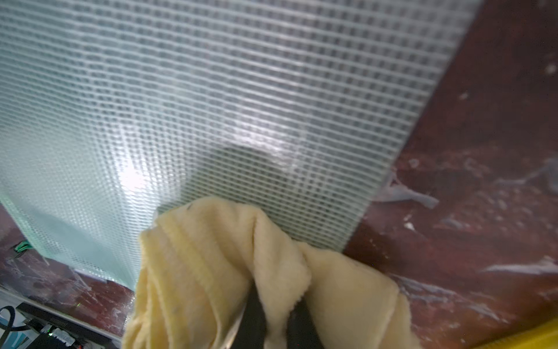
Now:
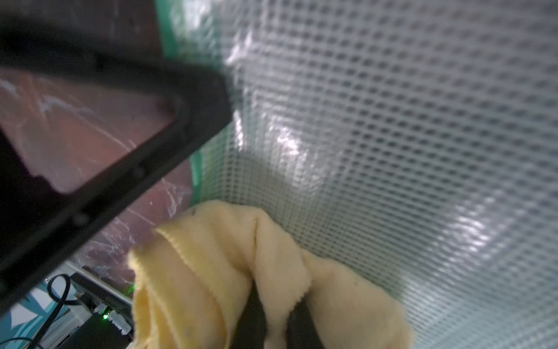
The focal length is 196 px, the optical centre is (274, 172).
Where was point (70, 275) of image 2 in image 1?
[16, 305]
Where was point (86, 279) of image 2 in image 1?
[32, 306]
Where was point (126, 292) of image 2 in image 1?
[67, 312]
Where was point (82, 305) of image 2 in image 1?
[30, 329]
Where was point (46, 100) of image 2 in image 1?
out of view
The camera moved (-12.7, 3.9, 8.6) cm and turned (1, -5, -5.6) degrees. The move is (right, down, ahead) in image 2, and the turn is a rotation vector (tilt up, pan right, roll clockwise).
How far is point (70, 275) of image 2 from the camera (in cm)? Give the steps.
In image 1: (16, 305)
Lens distortion: small, but non-square pixels can throw off triangulation
Depth: about 27.7 cm
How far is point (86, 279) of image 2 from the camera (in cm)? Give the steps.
In image 1: (32, 306)
Lens distortion: small, but non-square pixels can throw off triangulation
Depth: about 26.4 cm
